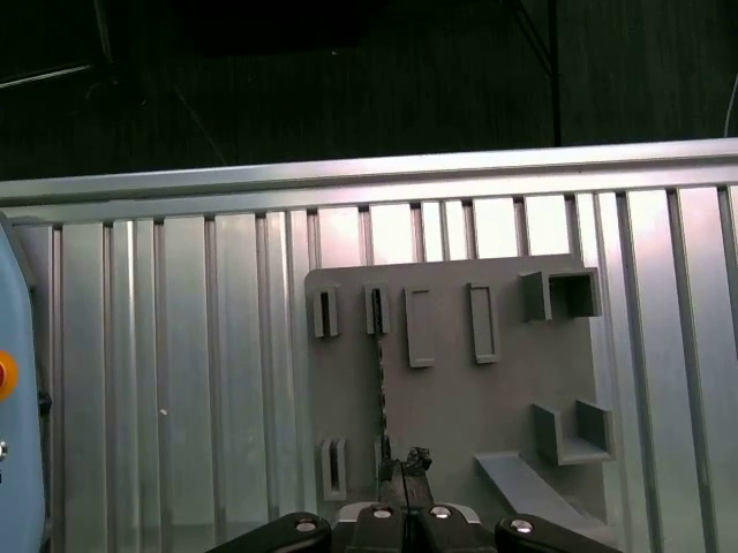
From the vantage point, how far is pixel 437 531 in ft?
0.351

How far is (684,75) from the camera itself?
1.177m

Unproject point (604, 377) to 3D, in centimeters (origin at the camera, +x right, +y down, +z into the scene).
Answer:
(17.8, 7.1, 34.0)

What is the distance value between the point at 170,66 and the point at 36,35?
0.364m

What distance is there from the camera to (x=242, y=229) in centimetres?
34.8

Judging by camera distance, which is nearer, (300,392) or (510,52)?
(300,392)

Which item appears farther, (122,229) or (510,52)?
(510,52)

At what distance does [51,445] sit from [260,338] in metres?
0.174

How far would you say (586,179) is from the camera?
35.0 centimetres

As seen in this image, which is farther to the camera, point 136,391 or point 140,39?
point 140,39

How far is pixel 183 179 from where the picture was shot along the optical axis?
1.141 feet

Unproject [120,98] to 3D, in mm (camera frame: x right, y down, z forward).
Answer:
(-633, -473, 1161)

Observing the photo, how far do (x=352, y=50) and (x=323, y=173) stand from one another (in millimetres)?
968

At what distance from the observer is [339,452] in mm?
309

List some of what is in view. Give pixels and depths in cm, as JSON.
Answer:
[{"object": "grey fixture plate", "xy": [461, 403], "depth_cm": 33.2}]

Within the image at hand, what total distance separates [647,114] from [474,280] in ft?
3.716

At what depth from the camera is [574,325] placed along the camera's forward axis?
33.7cm

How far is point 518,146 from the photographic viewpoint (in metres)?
1.142
